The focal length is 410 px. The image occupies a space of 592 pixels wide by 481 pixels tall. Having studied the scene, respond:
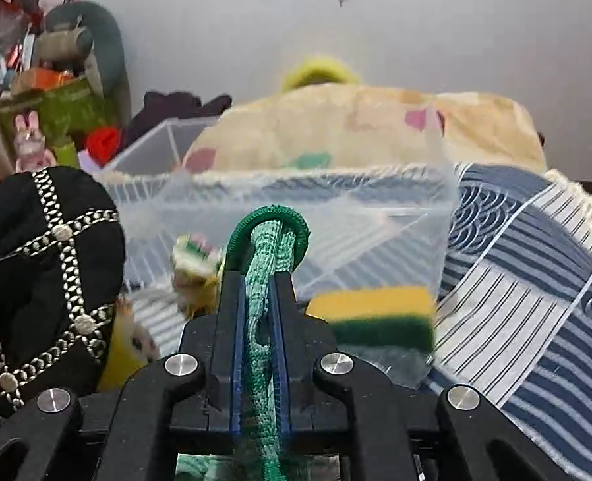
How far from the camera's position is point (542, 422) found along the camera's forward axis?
0.500ft

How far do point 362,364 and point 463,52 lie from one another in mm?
1578

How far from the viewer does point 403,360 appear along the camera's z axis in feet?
0.58

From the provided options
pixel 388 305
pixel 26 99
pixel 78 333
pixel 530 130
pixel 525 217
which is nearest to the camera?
pixel 78 333

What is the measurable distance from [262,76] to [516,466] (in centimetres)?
167.5

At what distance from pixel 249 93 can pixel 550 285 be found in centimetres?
158.9

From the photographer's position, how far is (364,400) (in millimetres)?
72

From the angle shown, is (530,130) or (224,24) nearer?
(530,130)

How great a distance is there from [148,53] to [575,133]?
191.0 centimetres

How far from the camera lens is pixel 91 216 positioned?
0.521ft

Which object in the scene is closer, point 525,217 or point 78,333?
point 78,333

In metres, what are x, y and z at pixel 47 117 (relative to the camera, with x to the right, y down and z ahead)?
(-0.981, -0.467, 1.344)

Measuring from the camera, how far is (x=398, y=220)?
201 millimetres

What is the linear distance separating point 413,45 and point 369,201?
130.1 centimetres

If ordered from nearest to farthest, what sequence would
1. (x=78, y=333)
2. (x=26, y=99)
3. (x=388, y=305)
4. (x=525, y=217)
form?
(x=78, y=333) → (x=388, y=305) → (x=525, y=217) → (x=26, y=99)

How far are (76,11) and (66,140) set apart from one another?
0.94m

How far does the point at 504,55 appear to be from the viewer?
1.30 meters

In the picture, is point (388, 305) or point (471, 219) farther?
point (471, 219)

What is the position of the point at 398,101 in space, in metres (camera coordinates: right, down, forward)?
(0.218, -0.282, 0.795)

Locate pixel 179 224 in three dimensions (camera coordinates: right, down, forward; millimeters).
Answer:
(-68, -9, 231)

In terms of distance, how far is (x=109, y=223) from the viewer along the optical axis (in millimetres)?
160

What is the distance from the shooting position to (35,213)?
150 mm

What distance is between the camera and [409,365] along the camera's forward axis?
174 millimetres
